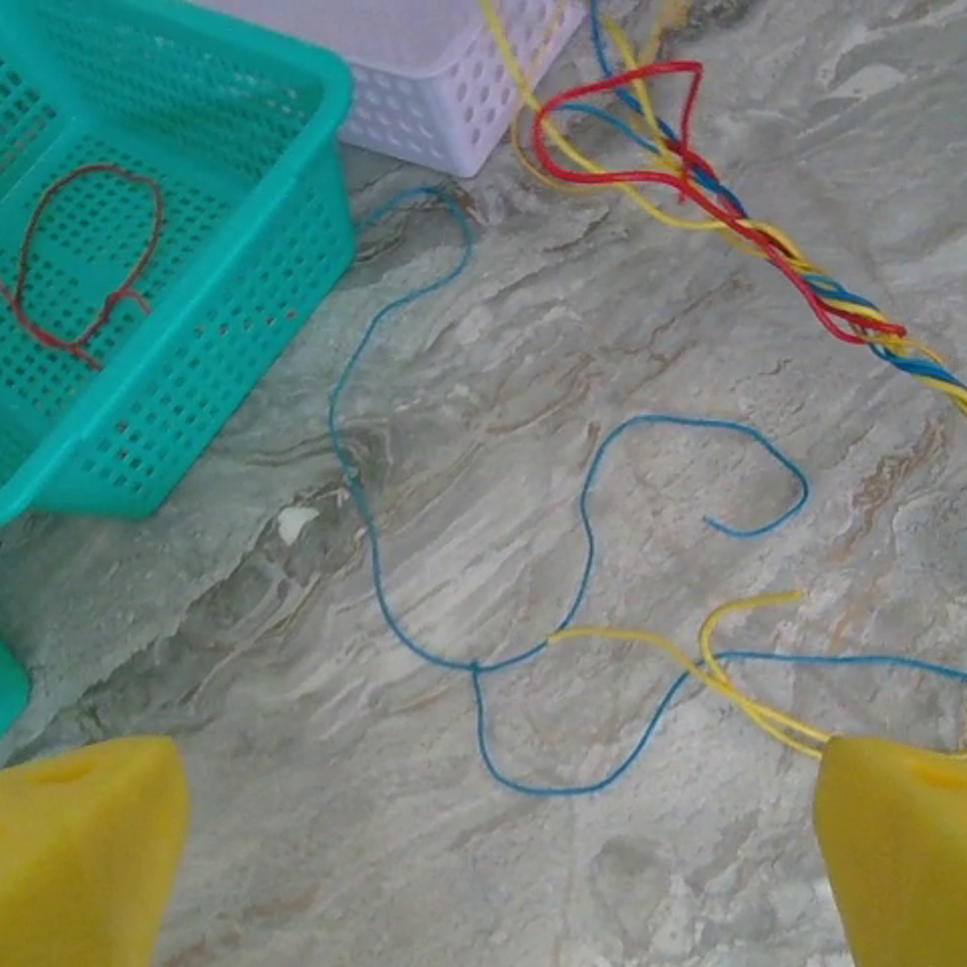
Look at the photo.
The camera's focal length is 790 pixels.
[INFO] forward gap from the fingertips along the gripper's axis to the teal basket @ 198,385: 288 millimetres.
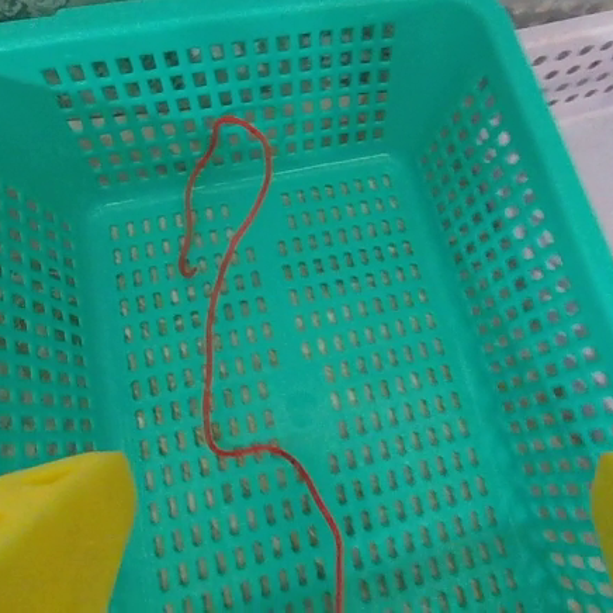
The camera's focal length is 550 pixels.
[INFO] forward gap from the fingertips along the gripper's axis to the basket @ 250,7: 203 millimetres.
